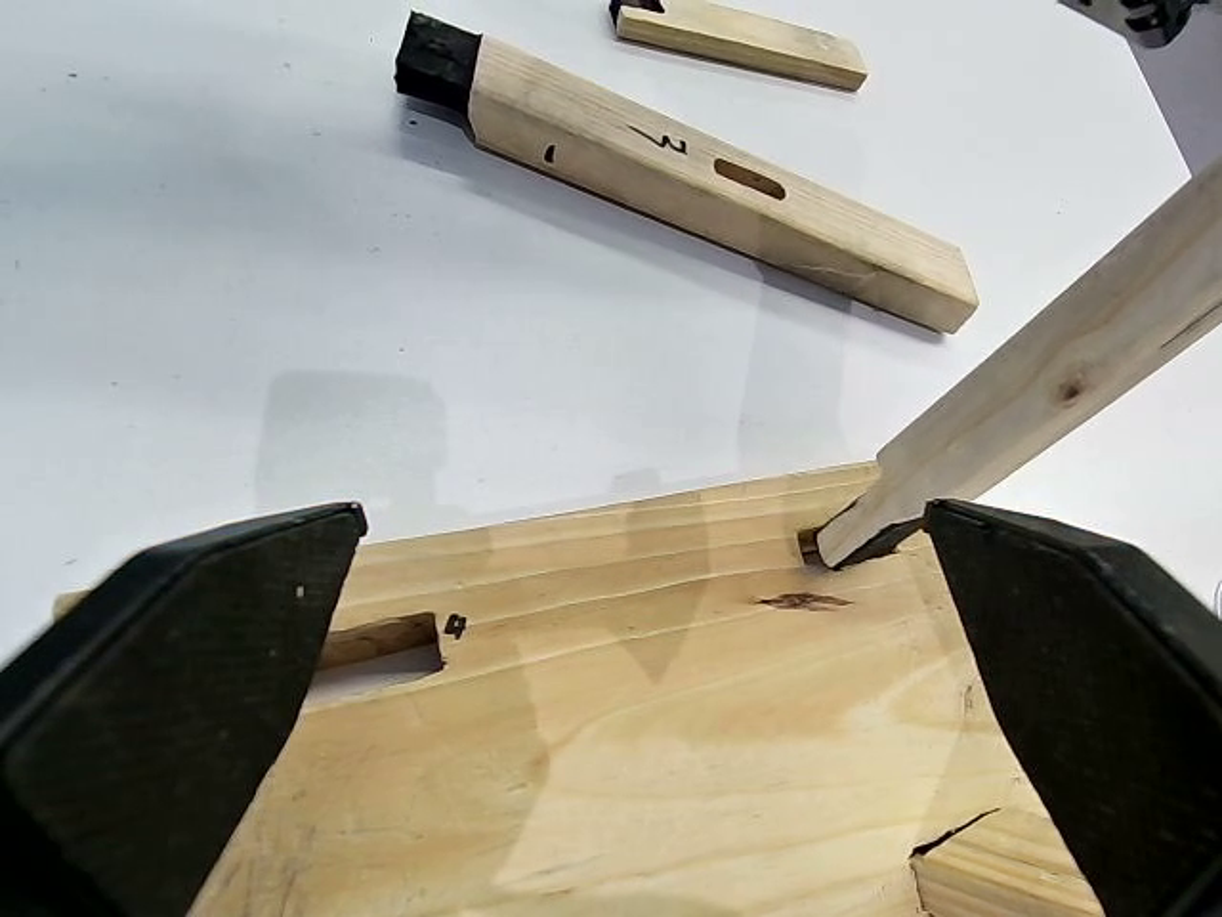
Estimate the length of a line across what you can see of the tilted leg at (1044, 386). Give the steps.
Actual size: about 2.2 cm
Endpoints: (1006, 342), (1077, 424)
Size in the image = sqrt((1077 - 1006)^2 + (424 - 342)^2) = 108 px
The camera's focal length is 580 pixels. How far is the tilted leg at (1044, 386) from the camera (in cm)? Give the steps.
Depth = focal length * actual size / size in the image = 580 * 2.2 / 108 = 11.8 cm
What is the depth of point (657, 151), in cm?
22.6
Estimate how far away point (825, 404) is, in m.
0.23
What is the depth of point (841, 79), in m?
0.31
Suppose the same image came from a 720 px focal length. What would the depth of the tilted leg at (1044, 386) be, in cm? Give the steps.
Depth = focal length * actual size / size in the image = 720 * 2.2 / 108 = 14.7 cm
